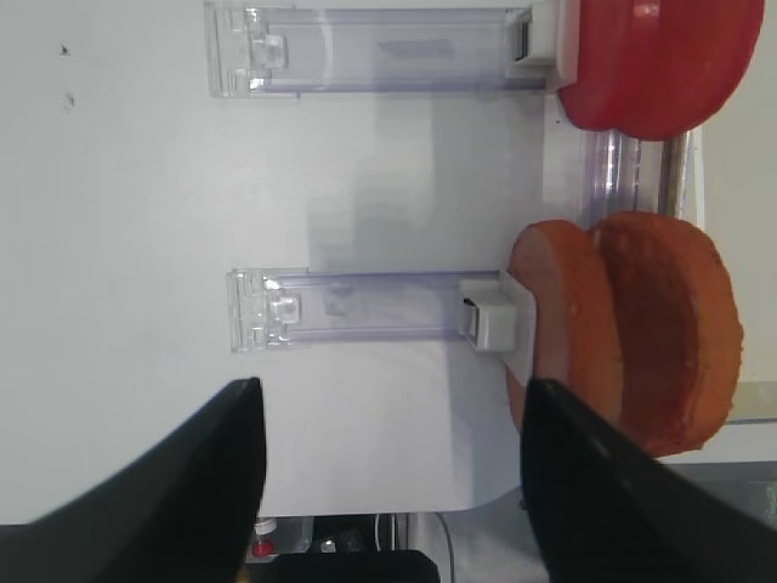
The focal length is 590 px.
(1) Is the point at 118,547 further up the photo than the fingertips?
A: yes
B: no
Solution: B: no
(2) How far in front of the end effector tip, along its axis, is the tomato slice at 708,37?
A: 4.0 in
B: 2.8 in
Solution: A: 4.0 in
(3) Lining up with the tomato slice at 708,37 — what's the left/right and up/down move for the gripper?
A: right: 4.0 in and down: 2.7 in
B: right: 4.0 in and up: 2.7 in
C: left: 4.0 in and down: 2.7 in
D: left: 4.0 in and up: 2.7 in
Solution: B: right: 4.0 in and up: 2.7 in
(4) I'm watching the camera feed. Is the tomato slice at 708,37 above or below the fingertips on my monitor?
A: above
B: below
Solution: A: above
